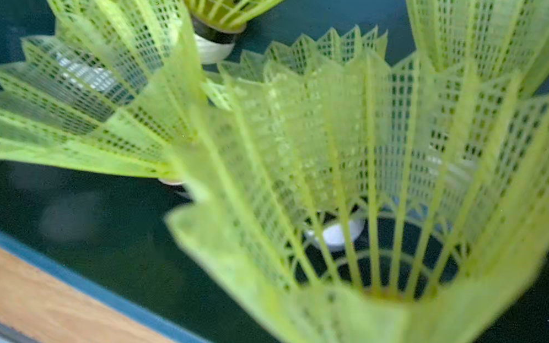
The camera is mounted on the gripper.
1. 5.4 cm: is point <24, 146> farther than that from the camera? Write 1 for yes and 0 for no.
1
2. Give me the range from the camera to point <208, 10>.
The camera is 14.5 cm from point <208, 10>.
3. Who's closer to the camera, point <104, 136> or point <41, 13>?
Point <104, 136> is in front.
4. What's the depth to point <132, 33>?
Roughly 14.4 cm.
